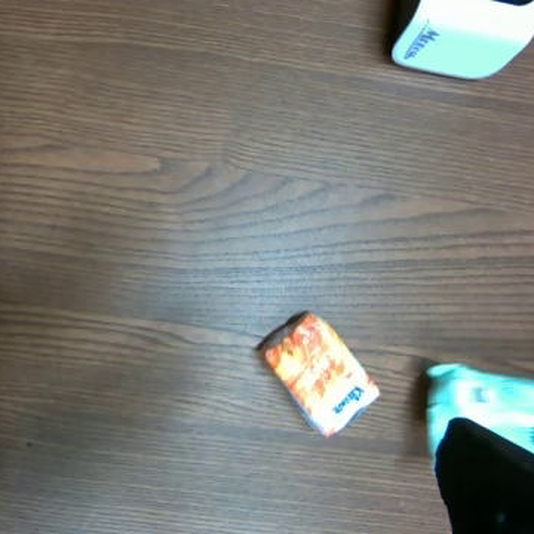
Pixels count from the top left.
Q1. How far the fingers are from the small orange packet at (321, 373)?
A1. ~26 cm

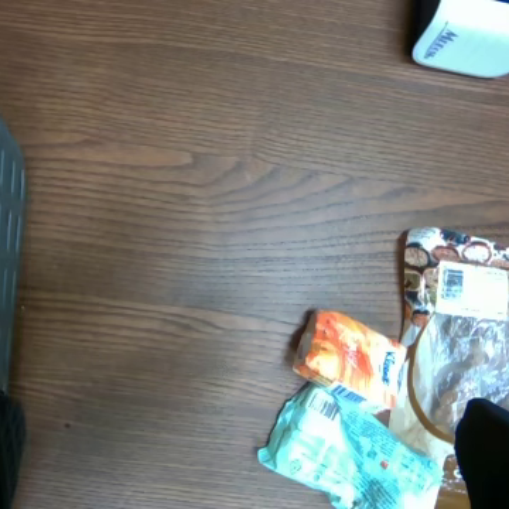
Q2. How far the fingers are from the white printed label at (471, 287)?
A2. ~30 cm

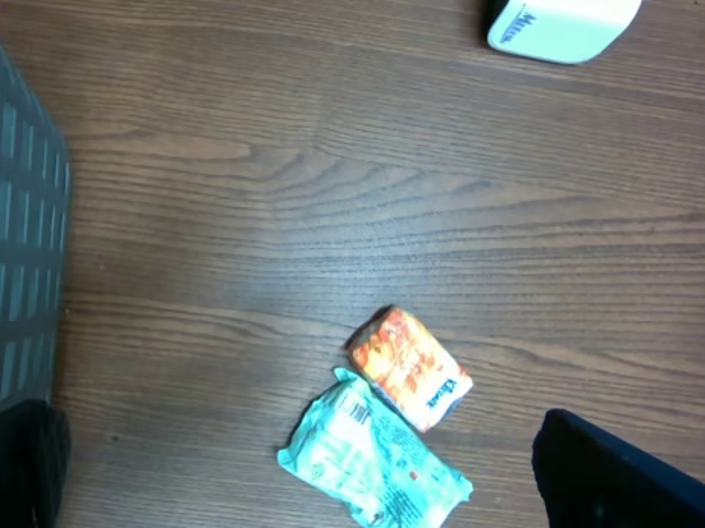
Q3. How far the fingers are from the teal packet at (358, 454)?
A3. ~26 cm

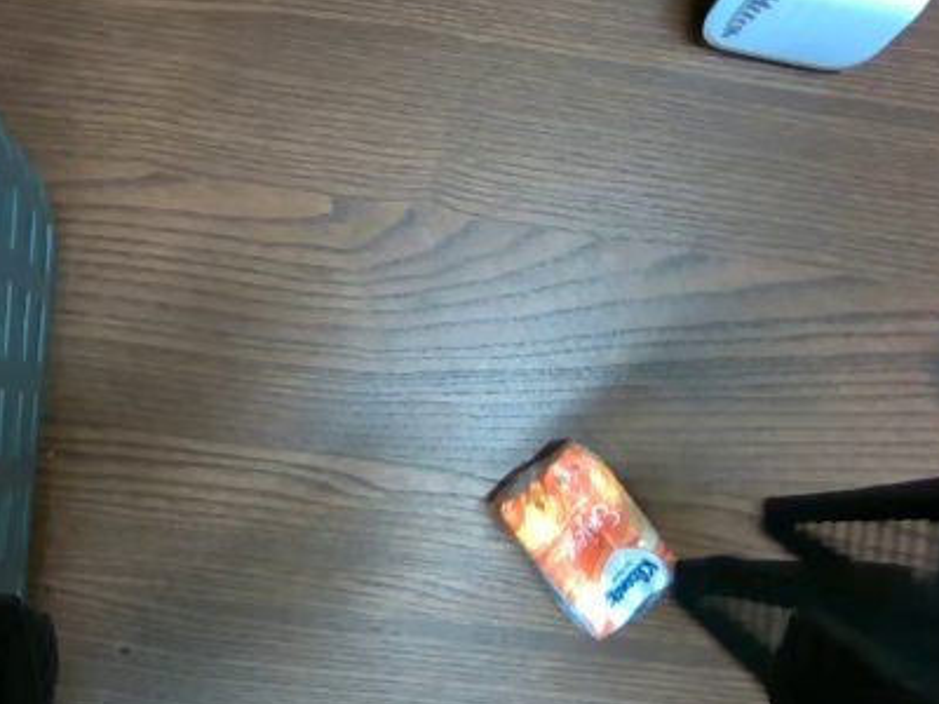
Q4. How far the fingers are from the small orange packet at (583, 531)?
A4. ~26 cm

